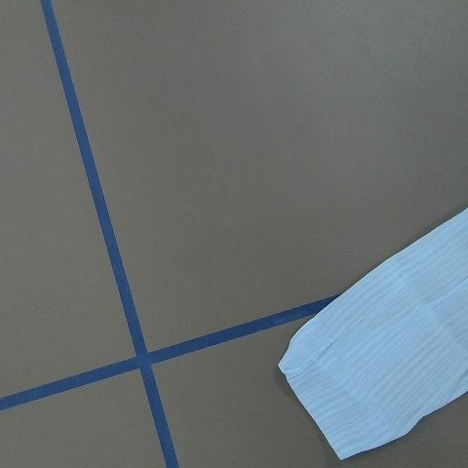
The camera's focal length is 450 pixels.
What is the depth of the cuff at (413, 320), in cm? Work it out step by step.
Real span ≈ 12.3 cm
Opposite edges: (377, 267), (463, 394)
Span in pixels = √((463 − 377)² + (394 − 267)²) = 153 px
Distance = focal length × real span / span in pixels = 450 × 12.3 / 153 = 36.2 cm
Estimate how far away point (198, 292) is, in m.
0.395
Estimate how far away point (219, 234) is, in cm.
40.3
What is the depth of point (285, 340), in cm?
38.6
